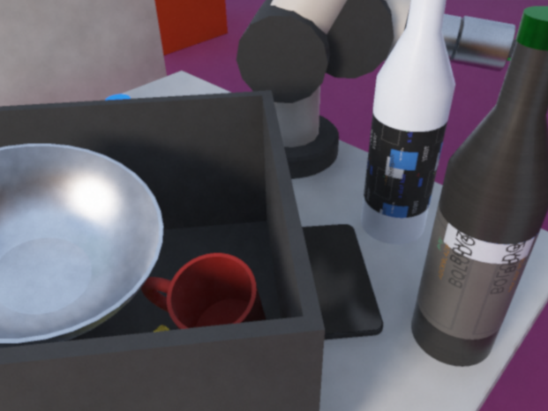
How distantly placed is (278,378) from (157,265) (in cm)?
28.5

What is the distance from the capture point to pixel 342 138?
207.0cm

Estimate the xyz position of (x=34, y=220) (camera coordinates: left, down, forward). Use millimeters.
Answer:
(215, 14, 454)

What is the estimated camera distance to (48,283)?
423mm

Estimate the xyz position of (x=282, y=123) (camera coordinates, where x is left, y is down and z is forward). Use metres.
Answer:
(-0.012, -0.108, 0.651)

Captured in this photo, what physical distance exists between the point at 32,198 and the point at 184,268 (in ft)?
0.58

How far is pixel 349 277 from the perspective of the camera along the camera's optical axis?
0.52 m

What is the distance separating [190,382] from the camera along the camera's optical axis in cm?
29.0

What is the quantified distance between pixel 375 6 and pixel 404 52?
0.13 metres

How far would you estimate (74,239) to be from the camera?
0.46 metres

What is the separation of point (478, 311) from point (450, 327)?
0.104 feet

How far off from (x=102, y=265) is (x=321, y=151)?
33.3 centimetres

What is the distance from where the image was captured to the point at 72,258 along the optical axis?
0.44 metres

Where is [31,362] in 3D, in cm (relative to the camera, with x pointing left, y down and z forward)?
(12.6, 8.2, 26.4)

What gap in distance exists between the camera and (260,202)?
1.912 ft

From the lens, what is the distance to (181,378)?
0.29 meters

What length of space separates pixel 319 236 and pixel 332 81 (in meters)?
2.06

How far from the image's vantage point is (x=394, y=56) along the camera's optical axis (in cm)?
46.0
